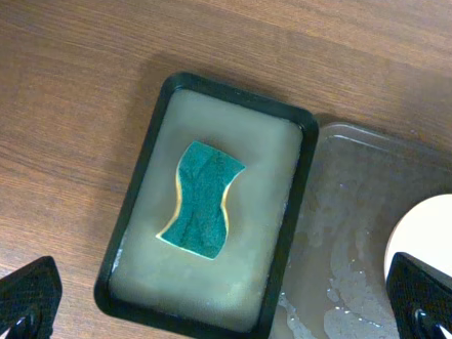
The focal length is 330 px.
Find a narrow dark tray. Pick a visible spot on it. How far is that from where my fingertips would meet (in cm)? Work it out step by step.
Where the fingertips would meet: at (223, 272), depth ≈ 9.5 cm
Narrow dark tray: at (119, 308), depth ≈ 35.2 cm
Ahead = object depth − fingertip depth = 35.2 − 9.5 = 25.7 cm
Right of the fingertips ≈ -11.3 cm
Down from the fingertips ≈ 13.0 cm
Total distance = √(ahead² + right² + down²) = √(25.7² + (-11.3)² + 13.0²) = 30.9 cm
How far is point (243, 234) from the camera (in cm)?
39.1
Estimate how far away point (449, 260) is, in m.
0.414
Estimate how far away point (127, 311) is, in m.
0.352
